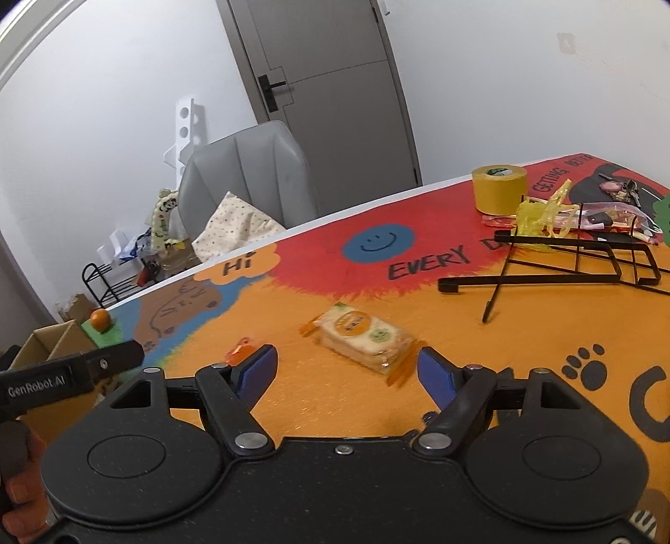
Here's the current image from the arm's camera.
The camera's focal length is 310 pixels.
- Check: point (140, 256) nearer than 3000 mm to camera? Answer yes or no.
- Yes
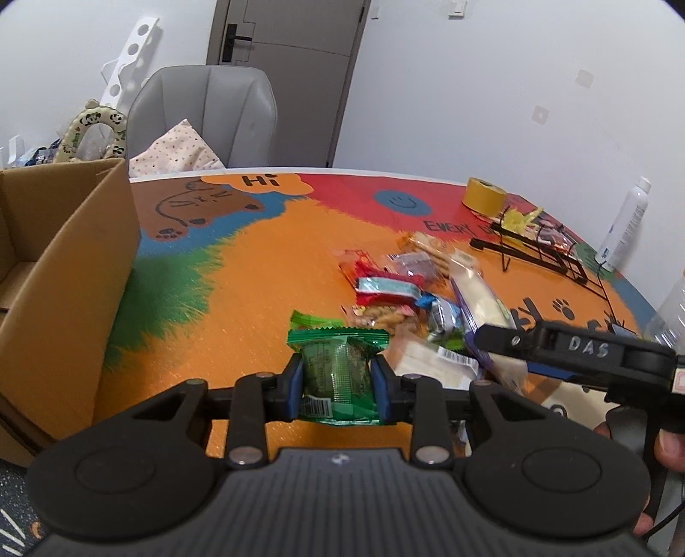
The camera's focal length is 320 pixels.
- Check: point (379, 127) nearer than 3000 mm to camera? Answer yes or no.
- Yes
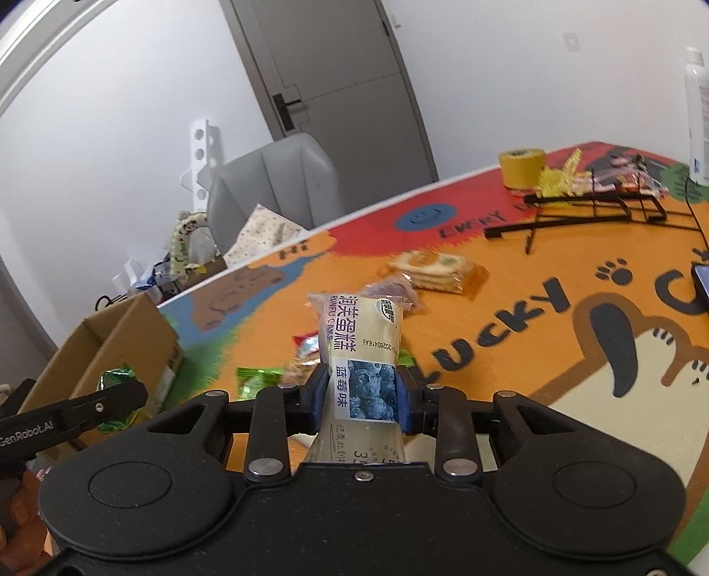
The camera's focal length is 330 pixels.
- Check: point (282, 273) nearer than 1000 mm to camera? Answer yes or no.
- Yes
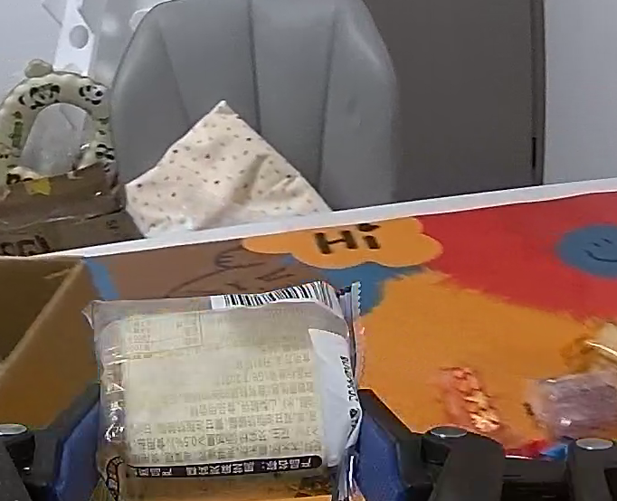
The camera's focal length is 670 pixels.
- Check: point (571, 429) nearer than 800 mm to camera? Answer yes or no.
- Yes
